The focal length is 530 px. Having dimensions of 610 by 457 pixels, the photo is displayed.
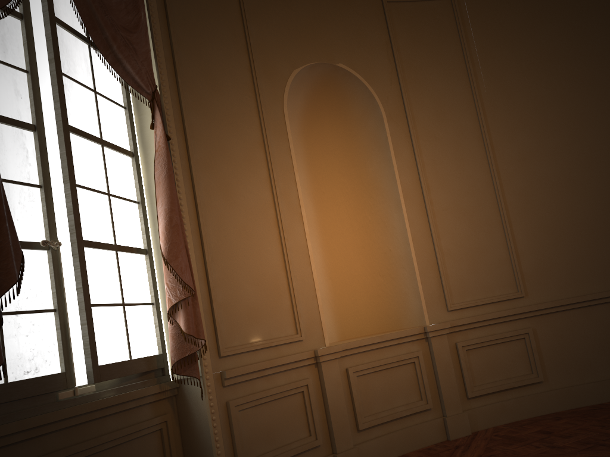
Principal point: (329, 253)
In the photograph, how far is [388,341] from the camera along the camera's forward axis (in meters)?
4.06

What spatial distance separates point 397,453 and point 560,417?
135cm

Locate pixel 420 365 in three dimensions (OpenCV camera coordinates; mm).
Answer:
(715, 878, 4129)

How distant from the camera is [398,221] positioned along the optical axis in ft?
14.5

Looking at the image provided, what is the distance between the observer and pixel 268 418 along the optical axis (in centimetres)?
335

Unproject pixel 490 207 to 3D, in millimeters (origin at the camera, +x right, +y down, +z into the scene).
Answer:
(1392, -388, 4562)

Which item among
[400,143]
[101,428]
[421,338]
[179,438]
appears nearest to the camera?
[101,428]

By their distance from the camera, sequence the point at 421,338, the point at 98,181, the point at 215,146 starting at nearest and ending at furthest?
the point at 98,181, the point at 215,146, the point at 421,338

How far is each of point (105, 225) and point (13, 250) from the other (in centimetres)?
87

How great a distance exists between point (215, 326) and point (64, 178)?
1169 millimetres

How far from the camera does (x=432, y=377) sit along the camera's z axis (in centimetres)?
418

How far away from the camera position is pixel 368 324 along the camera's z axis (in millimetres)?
4509

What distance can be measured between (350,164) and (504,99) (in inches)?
58.8

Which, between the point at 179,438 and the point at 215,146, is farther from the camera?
the point at 215,146

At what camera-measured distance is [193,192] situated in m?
3.31

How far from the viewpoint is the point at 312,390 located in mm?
3602

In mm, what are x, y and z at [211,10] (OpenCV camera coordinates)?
(-842, -1738, 3782)

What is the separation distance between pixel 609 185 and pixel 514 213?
0.84 metres

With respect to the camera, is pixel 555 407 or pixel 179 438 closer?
pixel 179 438

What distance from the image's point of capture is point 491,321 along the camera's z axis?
14.4 feet

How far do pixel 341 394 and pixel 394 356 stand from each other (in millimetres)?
593

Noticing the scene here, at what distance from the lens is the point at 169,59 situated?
11.1 feet

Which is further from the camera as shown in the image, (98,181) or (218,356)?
(218,356)
